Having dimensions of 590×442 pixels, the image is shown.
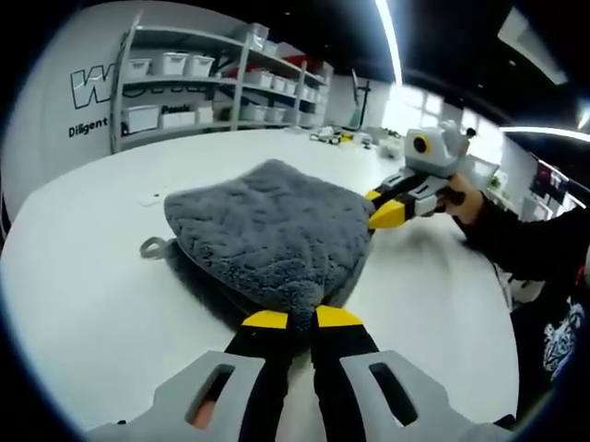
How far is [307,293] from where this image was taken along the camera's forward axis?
0.364 ft

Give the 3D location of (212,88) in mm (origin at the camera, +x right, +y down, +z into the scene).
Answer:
(-1260, -1933, 2184)

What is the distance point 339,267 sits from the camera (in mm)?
145

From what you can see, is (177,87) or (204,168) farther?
(177,87)

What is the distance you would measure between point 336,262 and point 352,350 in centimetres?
8.3

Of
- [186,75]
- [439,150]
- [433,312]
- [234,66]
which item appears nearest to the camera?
[433,312]

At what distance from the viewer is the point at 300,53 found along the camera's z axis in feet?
10.900

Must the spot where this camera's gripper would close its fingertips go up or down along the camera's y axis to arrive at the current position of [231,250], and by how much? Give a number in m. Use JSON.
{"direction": "up", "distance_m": 0.031}

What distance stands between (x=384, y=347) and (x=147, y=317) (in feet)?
0.628

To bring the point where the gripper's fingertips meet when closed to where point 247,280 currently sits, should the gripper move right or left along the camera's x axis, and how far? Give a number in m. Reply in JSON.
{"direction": "left", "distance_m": 0.028}

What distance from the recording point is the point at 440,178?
0.712 feet

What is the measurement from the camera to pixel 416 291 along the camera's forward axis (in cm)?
18.0

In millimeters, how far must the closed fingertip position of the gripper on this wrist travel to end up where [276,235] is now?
47

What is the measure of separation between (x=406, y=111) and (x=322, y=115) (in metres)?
2.536

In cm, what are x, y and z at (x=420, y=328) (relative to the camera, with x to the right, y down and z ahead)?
(11.5, 10.1, 13.8)

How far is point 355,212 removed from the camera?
20.1 cm

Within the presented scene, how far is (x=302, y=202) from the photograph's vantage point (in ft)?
0.628

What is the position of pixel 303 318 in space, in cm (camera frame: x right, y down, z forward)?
(0.3, 5.5, 10.1)

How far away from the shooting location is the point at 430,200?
20.0 cm

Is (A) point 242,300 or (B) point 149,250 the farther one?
(B) point 149,250

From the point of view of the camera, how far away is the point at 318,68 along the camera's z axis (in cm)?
380.4

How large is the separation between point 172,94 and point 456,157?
2.841m

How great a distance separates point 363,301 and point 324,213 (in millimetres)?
92

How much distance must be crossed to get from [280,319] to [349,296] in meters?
0.092

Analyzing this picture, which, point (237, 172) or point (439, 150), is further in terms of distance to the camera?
point (237, 172)

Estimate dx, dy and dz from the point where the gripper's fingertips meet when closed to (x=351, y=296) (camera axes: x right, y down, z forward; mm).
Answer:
(52, 20, 44)

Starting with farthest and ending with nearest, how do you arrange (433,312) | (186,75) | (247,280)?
(186,75)
(433,312)
(247,280)
